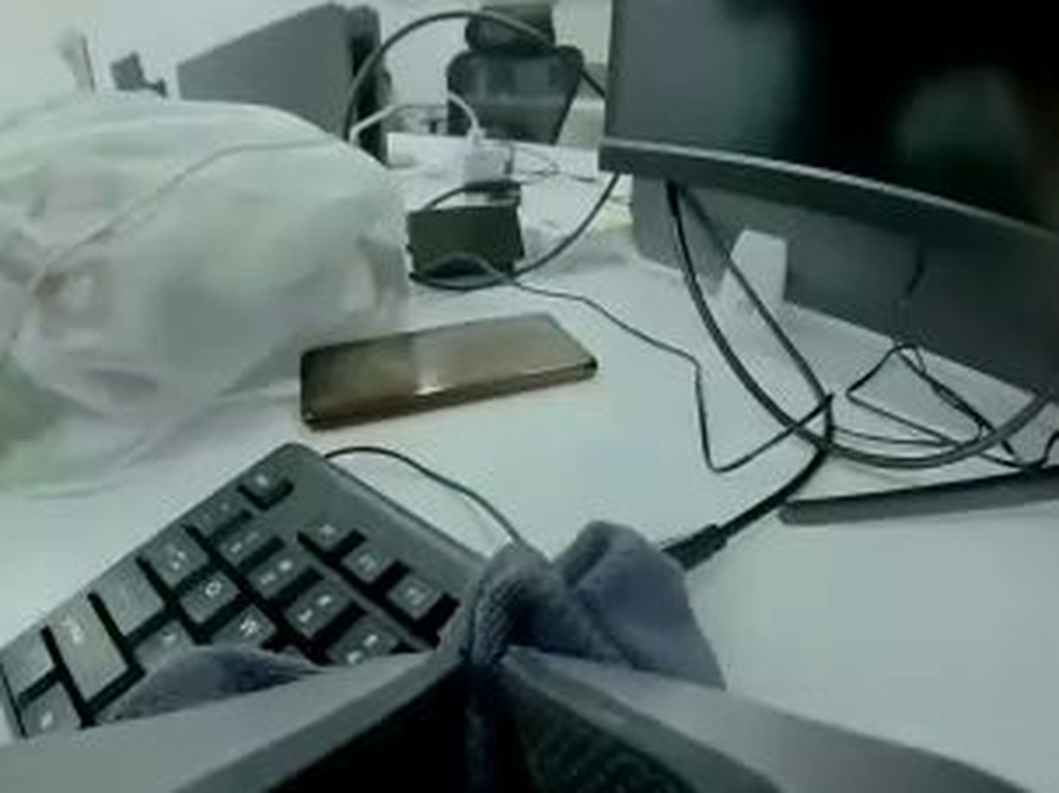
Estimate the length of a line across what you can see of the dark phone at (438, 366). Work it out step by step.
Real span ≈ 15.0 cm
Opposite edges: (302, 391), (574, 342)
Apparent span = √((574 − 302)² + (391 − 342)²) = 276 px
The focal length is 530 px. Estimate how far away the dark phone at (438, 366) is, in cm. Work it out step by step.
Depth = focal length × real span / apparent span = 530 × 15.0 / 276 = 28.8 cm
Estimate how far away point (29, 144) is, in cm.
20.2
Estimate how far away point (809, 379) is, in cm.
26.8
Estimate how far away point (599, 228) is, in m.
0.437
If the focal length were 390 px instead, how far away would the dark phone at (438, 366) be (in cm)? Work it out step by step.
Depth = focal length × real span / apparent span = 390 × 15.0 / 276 = 21.2 cm
